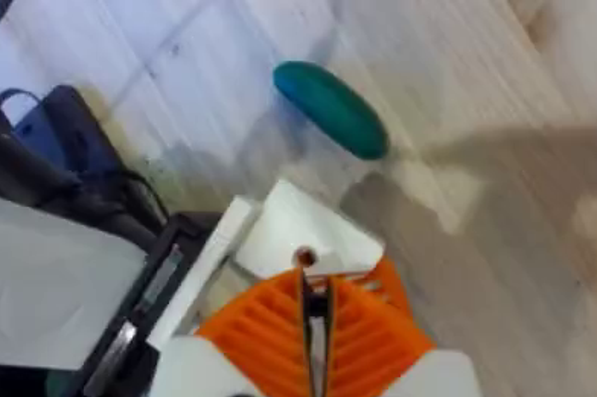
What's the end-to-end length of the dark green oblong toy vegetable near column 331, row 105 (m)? 0.091 m
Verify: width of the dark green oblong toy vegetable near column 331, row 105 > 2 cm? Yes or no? Yes
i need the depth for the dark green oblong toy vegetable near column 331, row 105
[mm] 356 mm
